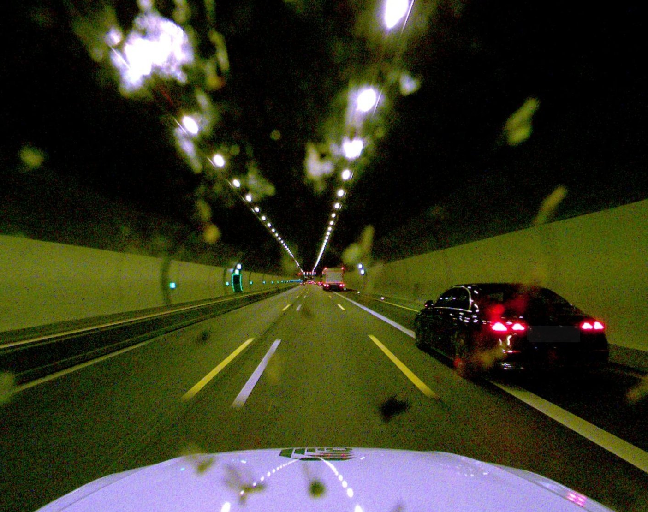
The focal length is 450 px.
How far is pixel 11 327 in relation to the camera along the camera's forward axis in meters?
13.4

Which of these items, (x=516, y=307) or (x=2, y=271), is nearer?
(x=516, y=307)

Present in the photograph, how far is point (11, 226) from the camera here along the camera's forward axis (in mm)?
14189

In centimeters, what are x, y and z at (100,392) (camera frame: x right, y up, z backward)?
(-301, -182, -585)

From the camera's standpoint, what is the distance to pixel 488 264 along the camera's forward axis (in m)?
17.6

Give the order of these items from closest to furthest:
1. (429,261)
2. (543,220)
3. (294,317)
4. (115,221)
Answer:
(543,220) → (294,317) → (115,221) → (429,261)

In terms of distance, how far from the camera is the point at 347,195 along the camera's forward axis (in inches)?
1152

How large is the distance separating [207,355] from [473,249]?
43.5ft

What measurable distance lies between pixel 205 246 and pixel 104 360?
96.8ft

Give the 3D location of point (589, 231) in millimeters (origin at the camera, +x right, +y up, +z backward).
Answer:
(6376, 559, -11027)

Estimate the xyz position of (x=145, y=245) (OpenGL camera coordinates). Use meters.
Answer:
(-10.15, 0.57, -25.12)

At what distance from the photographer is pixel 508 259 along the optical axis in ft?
51.6

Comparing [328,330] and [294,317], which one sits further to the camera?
[294,317]

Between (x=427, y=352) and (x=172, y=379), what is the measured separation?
16.8 feet

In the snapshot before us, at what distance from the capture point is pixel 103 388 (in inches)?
239

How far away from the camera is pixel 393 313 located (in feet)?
69.2

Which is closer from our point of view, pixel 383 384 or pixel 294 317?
pixel 383 384

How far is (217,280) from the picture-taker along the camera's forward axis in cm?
4563

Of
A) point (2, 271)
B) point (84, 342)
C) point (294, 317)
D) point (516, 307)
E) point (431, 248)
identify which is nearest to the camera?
point (516, 307)

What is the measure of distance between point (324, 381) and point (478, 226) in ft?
41.4

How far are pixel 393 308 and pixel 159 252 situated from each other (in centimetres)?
1480

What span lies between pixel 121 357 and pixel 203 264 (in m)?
31.0

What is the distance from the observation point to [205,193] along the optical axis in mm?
26688
